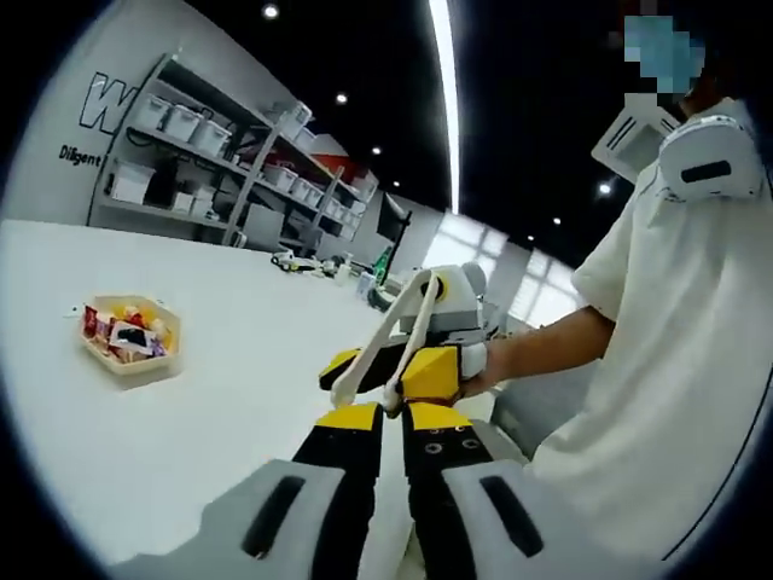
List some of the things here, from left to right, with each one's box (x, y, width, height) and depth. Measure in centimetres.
- white storage bin: [173, 192, 21, 22]; 169.9 cm
- white storage bin: [190, 120, 42, 37]; 140.8 cm
- white storage bin: [191, 198, 22, 20]; 188.6 cm
- white storage bin: [263, 164, 34, 28]; 257.1 cm
- white storage bin: [281, 103, 32, 37]; 223.0 cm
- white storage bin: [295, 128, 20, 24]; 258.7 cm
- white storage bin: [304, 184, 20, 24]; 328.6 cm
- green bottle: [373, 246, 20, 39]; 144.7 cm

